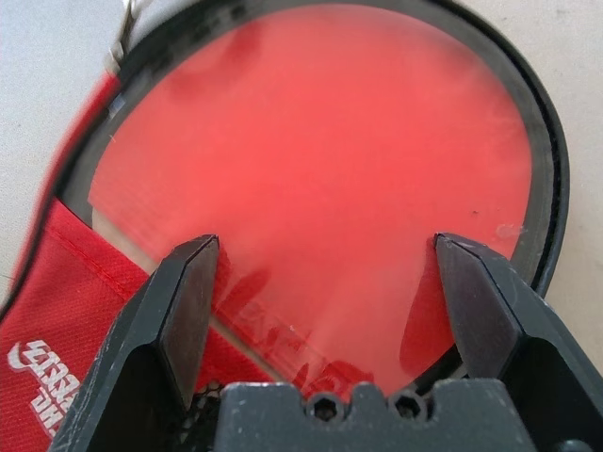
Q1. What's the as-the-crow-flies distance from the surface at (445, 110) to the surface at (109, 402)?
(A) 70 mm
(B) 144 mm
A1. (B)

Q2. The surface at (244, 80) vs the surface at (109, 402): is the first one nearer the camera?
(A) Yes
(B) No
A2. (B)

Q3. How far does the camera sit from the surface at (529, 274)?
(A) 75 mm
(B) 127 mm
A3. (B)

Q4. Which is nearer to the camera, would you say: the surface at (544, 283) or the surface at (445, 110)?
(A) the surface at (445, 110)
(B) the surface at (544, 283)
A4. (B)

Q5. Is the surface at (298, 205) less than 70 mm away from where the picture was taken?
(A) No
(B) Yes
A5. (A)

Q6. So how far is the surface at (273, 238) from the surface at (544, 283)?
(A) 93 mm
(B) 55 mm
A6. (A)

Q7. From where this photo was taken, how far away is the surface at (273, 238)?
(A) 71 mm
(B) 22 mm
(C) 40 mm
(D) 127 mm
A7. (D)

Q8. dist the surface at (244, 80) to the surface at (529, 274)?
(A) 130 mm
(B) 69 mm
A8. (A)

